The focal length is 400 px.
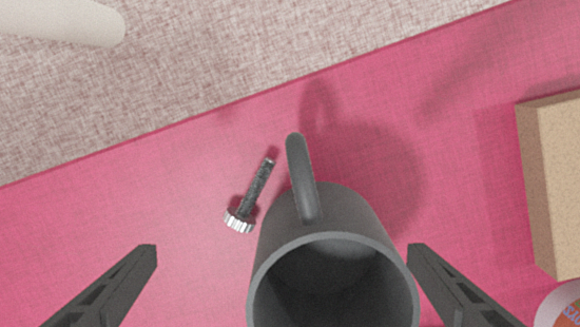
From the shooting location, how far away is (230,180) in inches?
9.28

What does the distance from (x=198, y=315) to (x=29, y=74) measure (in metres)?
0.931

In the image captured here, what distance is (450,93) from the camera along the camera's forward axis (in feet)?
0.736

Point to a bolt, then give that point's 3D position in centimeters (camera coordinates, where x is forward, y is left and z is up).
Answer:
(242,213), at (22.6, 2.7, -2.8)

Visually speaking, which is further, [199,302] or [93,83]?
[93,83]

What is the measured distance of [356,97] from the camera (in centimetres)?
22.5

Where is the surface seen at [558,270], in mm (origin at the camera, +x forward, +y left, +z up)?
(223, -147, -59)

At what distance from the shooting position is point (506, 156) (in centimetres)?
23.2

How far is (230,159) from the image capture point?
233mm

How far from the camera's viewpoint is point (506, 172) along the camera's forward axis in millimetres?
234

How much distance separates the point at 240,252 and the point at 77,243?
0.326 ft

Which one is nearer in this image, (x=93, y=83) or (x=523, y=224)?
(x=523, y=224)

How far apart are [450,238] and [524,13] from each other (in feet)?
0.432

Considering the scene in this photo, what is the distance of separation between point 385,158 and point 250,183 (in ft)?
0.260

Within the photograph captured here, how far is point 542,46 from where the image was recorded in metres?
0.219

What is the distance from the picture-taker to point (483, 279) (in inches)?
9.80

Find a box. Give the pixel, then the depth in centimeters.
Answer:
[575,179], 21.2 centimeters

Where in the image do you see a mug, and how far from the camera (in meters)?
(328, 271), 0.244 meters

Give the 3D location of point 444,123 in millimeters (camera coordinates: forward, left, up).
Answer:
(228, -87, 22)
